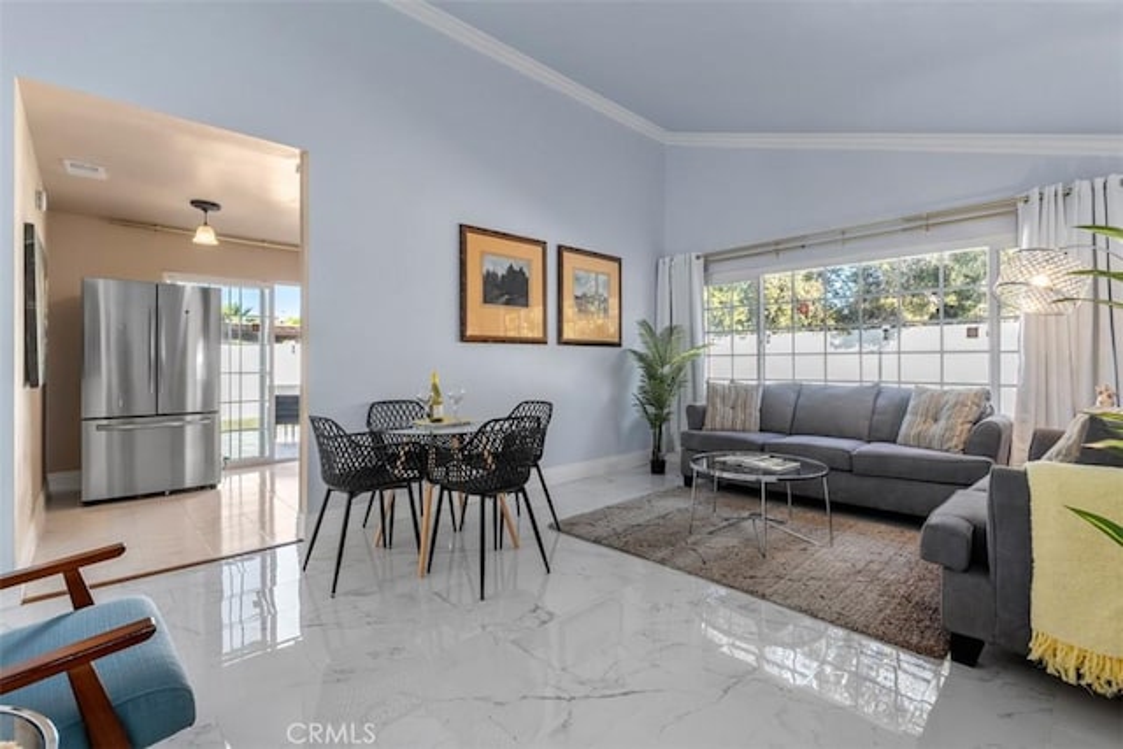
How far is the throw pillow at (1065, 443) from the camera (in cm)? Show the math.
Edges: (1085, 412), (1046, 461)
Actual size ≈ 27.3 cm
Size in pixels = √((1085 - 1046)² + (461 - 412)²) = 63 px
Focal length ≈ 530 px
Distance from the camera = focal length · actual size / size in pixels = 530 · 27.3 / 63 = 229.7 cm
